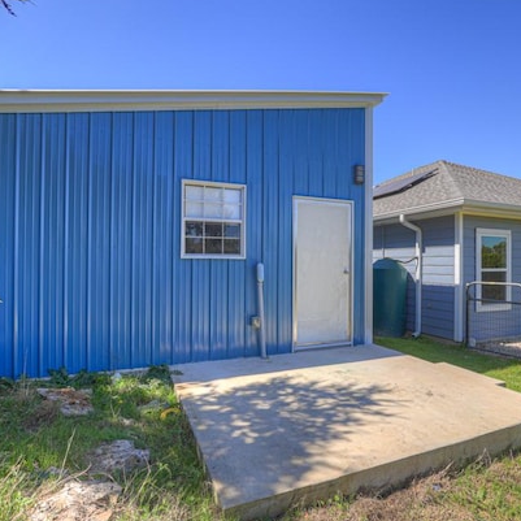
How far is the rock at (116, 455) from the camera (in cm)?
237.9
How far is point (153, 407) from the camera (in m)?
3.395
